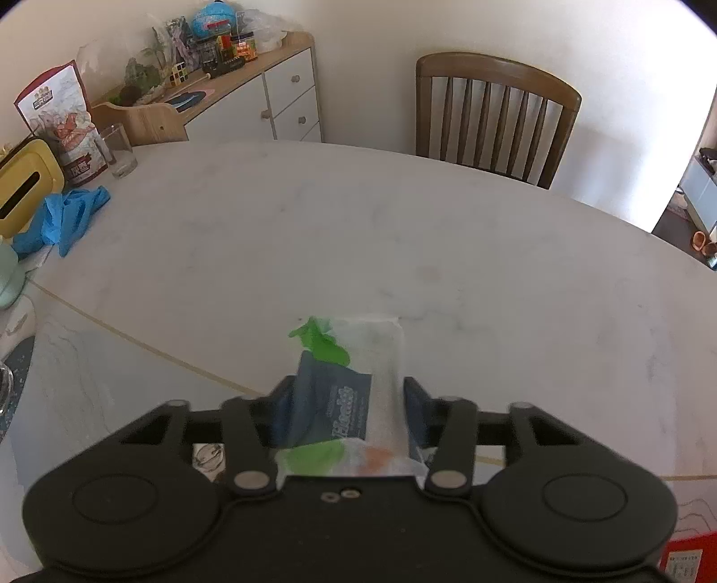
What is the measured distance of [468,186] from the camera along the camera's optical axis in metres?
0.323

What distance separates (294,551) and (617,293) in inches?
12.89

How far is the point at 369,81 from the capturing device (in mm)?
847

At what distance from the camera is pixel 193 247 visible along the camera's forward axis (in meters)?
0.294

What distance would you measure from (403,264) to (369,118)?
0.890m

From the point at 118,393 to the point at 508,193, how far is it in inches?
16.27

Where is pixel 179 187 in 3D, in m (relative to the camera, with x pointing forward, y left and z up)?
(0.361, 0.217, 0.150)

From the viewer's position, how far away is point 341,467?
0.359 ft

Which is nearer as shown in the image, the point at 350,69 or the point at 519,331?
the point at 519,331

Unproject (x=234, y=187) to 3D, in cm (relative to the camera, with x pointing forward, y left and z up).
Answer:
(34.5, 13.3, 13.4)

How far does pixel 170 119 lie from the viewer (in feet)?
1.430

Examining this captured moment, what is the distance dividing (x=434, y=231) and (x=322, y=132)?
0.933 meters

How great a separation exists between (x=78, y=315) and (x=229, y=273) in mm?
181

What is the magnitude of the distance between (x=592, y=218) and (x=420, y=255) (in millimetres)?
223

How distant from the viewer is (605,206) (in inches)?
34.87

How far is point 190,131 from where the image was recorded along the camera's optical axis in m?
0.475

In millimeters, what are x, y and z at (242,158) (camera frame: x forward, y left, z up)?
(382, 141, 190)

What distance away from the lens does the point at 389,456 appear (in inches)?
4.48

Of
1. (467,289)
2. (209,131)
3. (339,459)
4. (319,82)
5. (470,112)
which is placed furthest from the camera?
(319,82)

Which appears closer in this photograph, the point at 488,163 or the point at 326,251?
the point at 326,251

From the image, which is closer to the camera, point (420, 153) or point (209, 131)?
point (209, 131)

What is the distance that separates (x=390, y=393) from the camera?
127 mm

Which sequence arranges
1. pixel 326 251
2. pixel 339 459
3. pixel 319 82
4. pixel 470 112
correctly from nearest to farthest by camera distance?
pixel 339 459
pixel 326 251
pixel 470 112
pixel 319 82
